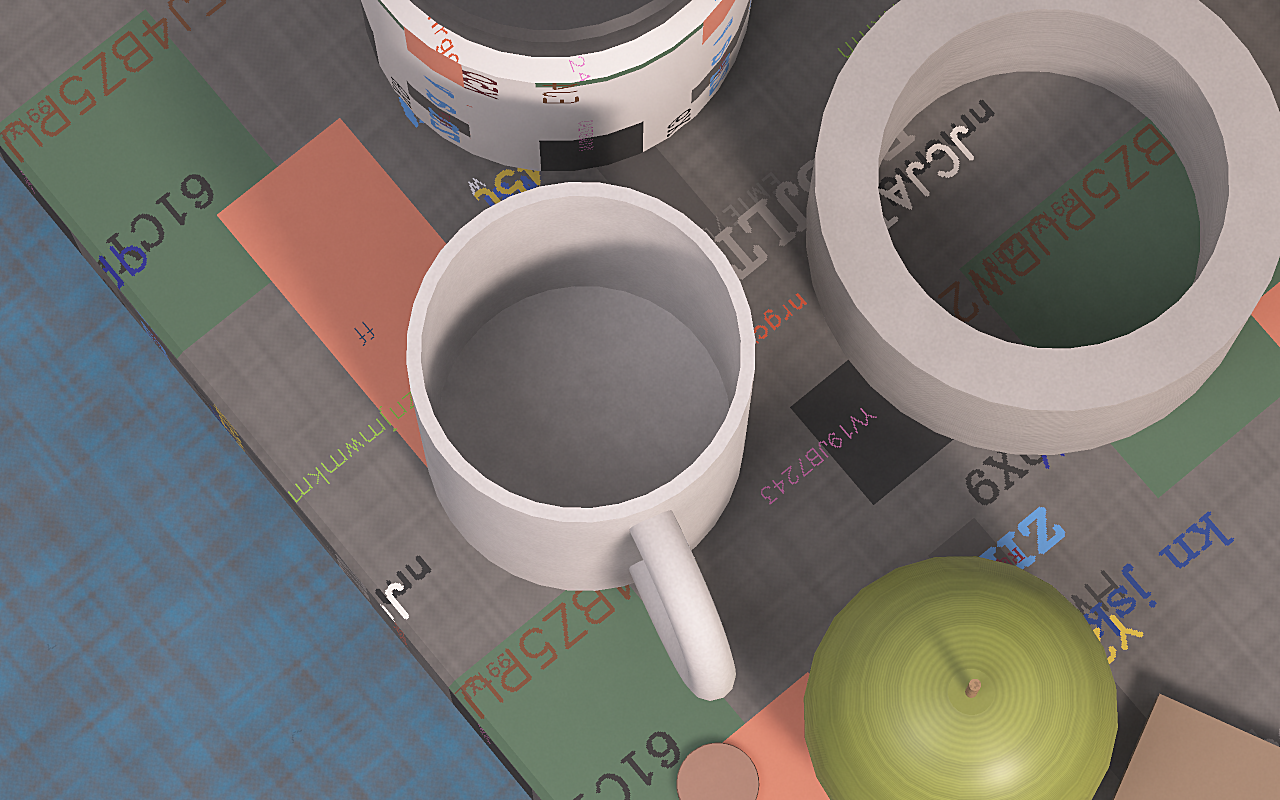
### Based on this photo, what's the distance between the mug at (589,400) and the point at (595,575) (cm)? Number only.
4.5

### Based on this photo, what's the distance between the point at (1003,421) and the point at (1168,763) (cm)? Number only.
8.4

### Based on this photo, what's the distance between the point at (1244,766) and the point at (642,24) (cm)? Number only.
21.3

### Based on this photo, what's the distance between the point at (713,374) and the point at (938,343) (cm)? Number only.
6.5

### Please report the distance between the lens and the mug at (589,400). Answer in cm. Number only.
98.2

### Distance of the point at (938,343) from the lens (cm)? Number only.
94.0

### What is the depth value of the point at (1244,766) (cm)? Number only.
96.2

